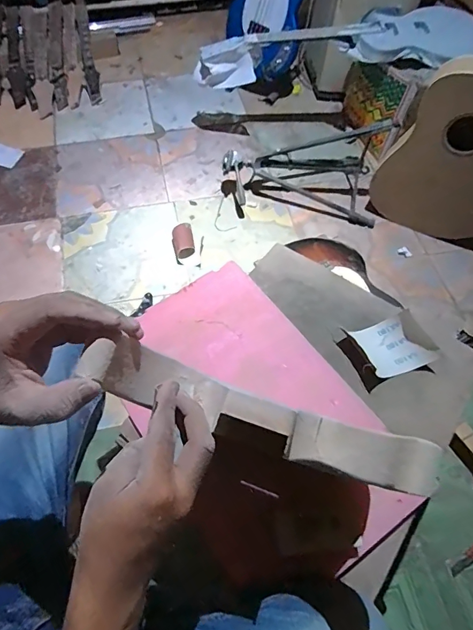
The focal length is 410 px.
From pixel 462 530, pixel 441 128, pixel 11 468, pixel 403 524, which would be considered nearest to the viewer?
pixel 11 468

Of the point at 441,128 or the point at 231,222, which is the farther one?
the point at 231,222

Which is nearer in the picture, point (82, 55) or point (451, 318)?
point (451, 318)

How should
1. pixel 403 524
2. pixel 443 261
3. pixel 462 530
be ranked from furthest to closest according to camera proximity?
pixel 443 261 → pixel 462 530 → pixel 403 524

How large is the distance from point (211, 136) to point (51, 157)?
62.6 cm

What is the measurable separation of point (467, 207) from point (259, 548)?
1151 mm

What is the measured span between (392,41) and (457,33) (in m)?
0.253

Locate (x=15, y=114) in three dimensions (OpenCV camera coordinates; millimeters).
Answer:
(-917, -819, 1665)

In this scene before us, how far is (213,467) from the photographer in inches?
24.64

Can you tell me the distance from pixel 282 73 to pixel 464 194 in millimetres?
925

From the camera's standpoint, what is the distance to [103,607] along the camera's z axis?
26.5 centimetres

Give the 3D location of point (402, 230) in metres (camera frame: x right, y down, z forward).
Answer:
(0.544, -0.276, 1.435)

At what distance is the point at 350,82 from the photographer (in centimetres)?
166.3

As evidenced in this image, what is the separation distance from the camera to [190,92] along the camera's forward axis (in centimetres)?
176.8

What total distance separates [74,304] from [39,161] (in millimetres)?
1550

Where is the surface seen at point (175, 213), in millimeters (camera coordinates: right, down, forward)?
(-219, -350, 1440)

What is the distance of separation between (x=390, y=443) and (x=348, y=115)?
1.574 m

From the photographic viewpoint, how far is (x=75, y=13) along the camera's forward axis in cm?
190.1

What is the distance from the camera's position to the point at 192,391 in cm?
34.3

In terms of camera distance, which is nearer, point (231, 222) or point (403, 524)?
point (403, 524)

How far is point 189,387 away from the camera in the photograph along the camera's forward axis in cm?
34.4

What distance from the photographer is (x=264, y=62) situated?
1.690 metres

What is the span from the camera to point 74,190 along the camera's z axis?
1.492 m
